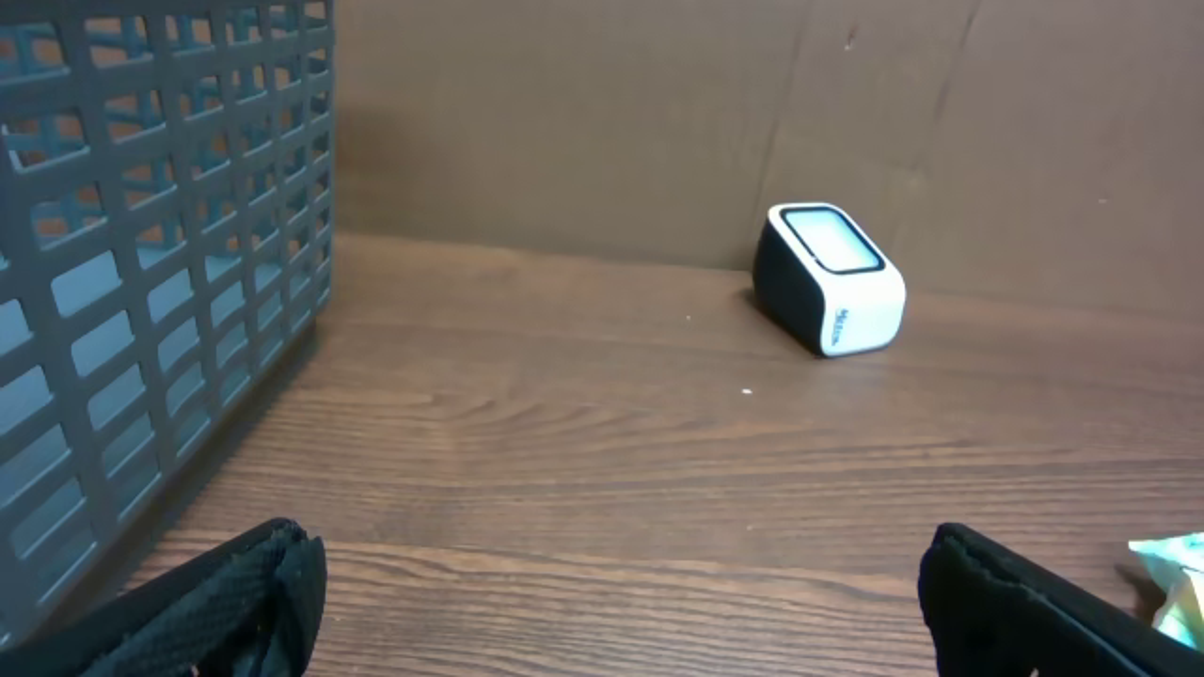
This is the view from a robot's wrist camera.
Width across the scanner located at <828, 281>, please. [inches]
Approximately 5.6 in.
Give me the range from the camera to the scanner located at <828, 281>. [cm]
Approximately 47.5 cm.
